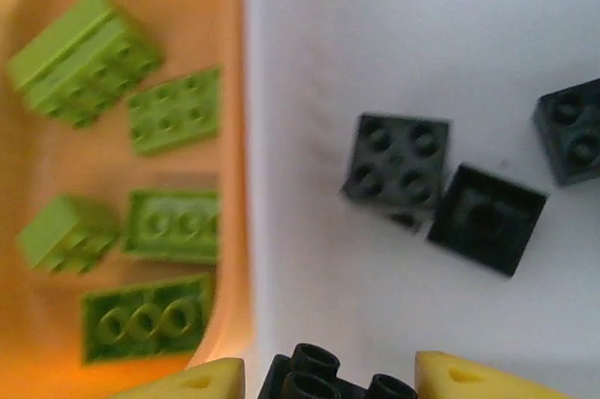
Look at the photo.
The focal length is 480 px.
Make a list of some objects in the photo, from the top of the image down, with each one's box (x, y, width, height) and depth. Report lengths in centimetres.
green toy brick: [129, 68, 92, 88], 22.9 cm
green toy brick: [123, 190, 97, 74], 21.8 cm
green toy brick: [17, 195, 103, 78], 21.1 cm
green toy brick: [82, 274, 131, 89], 19.9 cm

